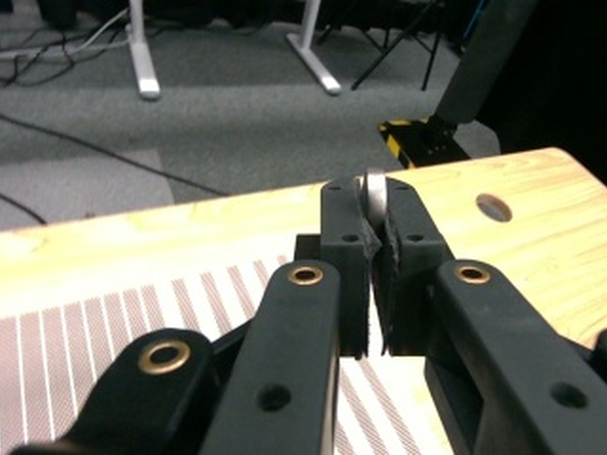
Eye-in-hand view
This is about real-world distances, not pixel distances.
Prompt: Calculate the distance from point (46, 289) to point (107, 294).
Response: Looks like 0.04 metres.

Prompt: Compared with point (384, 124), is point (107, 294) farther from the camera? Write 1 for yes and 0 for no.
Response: 0

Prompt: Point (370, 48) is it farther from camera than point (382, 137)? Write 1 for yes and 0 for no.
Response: 1

